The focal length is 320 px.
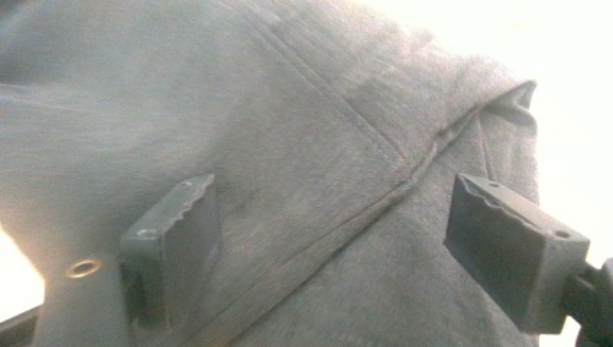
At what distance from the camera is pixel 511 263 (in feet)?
0.23

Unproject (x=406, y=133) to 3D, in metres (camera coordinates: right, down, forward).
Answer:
(0.043, -0.017, 0.133)

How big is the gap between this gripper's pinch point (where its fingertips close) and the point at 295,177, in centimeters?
1.4

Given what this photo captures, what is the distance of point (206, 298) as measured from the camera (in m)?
0.09

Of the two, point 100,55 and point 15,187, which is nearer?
point 15,187

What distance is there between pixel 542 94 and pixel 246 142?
0.19 m

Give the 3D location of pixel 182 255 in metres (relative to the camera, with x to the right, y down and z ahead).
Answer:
(-0.028, 0.018, 0.071)

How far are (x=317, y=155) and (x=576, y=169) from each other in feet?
0.48

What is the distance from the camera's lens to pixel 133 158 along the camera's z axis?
10.8 centimetres

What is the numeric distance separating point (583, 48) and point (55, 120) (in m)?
0.30

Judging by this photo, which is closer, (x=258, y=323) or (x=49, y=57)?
(x=258, y=323)

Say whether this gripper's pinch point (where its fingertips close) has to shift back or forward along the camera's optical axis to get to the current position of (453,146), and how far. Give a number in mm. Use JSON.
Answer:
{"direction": "forward", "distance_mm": 31}

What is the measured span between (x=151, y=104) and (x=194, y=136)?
0.03 meters

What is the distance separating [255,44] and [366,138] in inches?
2.65

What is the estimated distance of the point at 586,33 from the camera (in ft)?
0.71

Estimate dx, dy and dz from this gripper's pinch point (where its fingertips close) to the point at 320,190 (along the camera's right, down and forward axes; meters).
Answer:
(-0.004, 0.000, 0.000)

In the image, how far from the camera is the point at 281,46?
14.6 cm

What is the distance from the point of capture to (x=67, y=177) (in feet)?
0.33

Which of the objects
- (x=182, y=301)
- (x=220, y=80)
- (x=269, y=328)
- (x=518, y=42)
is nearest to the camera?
(x=182, y=301)

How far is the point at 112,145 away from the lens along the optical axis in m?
0.11

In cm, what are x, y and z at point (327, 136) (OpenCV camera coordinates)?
(0.9, -1.5, 12.5)

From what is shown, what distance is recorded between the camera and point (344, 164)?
0.391 feet

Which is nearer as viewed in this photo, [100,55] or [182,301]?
[182,301]

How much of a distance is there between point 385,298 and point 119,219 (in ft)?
0.29

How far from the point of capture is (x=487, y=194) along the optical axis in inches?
3.12

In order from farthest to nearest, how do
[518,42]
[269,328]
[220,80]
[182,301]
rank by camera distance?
[518,42] > [220,80] > [269,328] > [182,301]

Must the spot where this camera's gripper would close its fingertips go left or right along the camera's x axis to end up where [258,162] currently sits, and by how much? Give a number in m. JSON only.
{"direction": "left", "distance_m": 0.026}
